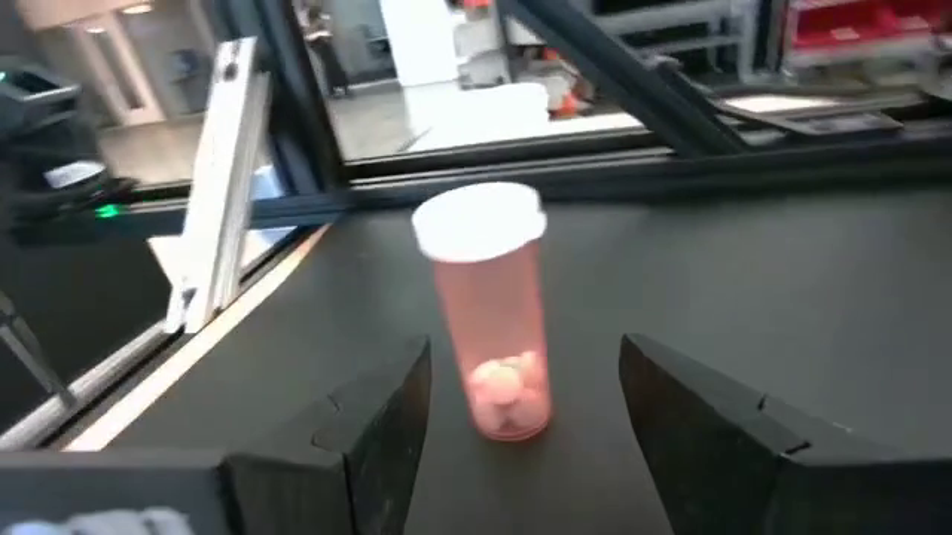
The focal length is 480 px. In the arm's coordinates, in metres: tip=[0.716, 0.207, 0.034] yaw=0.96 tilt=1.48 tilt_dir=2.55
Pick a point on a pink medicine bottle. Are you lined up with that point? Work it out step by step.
Pink medicine bottle: pixel (491, 318)
Going straight down, the gripper lands at: (524, 351)
Gap right in the image ≈ -0.006 m
Gap up in the image ≈ 0.000 m
Image right, in the arm's axes = (cos(yaw), sin(yaw)) = (cos(0.96), sin(0.96)) = (0.574, 0.819)
Image up, in the arm's axes = (-sin(yaw), cos(yaw)) = (-0.819, 0.574)
Move = gap right × image right + gap up × image up = -0.006 × (0.574, 0.819) + 0.000 × (-0.819, 0.574) = (-0.003, -0.005) m
Goal = tip + move = (0.716, 0.207) + (-0.003, -0.005) = (0.713, 0.202) m
Length of the move = √((-0.003)² + (-0.005)²) = 0.006 m
Lined up (within 0.02 m)? 0.006 < 0.02, so yes
